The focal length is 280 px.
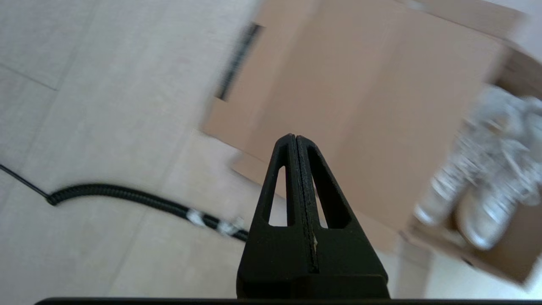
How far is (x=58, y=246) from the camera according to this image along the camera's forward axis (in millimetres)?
489

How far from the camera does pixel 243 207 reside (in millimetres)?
529

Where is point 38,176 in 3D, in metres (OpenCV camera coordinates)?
(-0.399, 0.035, 0.467)

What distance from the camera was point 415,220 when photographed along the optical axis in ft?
1.436

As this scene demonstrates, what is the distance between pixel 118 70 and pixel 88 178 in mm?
195

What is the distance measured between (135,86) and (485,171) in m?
0.593

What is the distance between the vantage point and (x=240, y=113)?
0.465 meters

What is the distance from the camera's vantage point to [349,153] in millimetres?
443

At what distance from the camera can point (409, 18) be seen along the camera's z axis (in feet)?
1.384

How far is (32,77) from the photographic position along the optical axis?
17.44 inches

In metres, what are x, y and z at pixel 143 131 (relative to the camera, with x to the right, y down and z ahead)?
(-0.225, -0.043, 0.481)

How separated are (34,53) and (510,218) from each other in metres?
0.833

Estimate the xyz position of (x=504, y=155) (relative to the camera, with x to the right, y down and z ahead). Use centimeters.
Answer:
(37.2, 0.0, 43.5)

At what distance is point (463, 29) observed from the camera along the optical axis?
0.409 meters

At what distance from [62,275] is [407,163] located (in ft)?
2.081

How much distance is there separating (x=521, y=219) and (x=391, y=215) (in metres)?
0.233

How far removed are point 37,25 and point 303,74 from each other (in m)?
0.430

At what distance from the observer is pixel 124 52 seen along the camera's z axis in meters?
0.457
